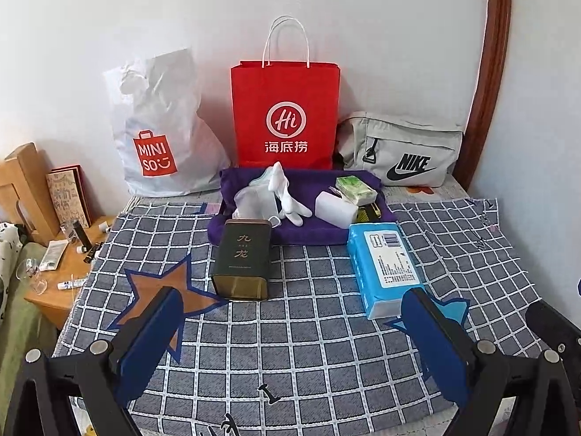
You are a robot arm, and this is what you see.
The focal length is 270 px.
**Question:** Assuming grippers parked at each side edge of the image and the closer one picks things up, will the right gripper pick up the grey pouch?
**Answer:** yes

**Question:** For a person standing where the camera is and facing the same way, which hand, right or left, is nearer to the blue tissue pack seen at (383, 264)?
**Answer:** right

